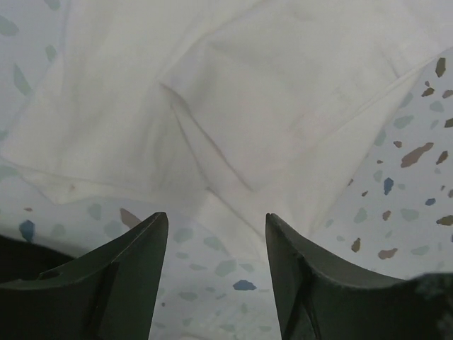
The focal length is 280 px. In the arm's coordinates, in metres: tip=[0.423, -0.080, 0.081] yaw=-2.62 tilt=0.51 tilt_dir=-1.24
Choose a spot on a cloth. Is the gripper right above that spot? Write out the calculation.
Cloth: at (146, 113)
Going straight down, the gripper lands at: (209, 175)
Gap right in the picture ~ -0.043 m
Gap up in the picture ~ 0.046 m
Picture right, in the arm's axes = (cos(yaw), sin(yaw)) = (cos(-2.62), sin(-2.62)) = (-0.867, -0.498)
Picture up, in the arm's axes = (-sin(yaw), cos(yaw)) = (0.498, -0.867)
Move = gap right * picture right + gap up * picture up = -0.043 * (-0.867, -0.498) + 0.046 * (0.498, -0.867) = (0.060, -0.018) m
New position = tip + move = (0.423, -0.080) + (0.060, -0.018) = (0.483, -0.098) m
Distance to move = sqrt(0.060**2 + (-0.018)**2) = 0.063 m
Lined up (within 0.02 m)? 0.063 >= 0.02, so no
